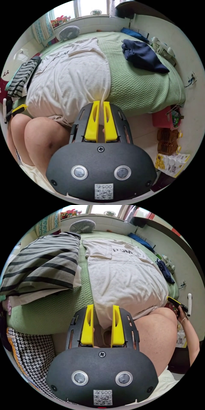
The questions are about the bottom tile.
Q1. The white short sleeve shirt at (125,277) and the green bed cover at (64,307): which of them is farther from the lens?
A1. the white short sleeve shirt

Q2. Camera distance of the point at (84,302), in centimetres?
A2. about 22.4 cm

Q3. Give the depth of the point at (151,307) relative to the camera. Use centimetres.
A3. about 32.2 cm

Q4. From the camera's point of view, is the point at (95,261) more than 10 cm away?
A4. yep

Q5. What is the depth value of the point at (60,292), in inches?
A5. about 8.3 in

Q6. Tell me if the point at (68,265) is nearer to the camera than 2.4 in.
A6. nope

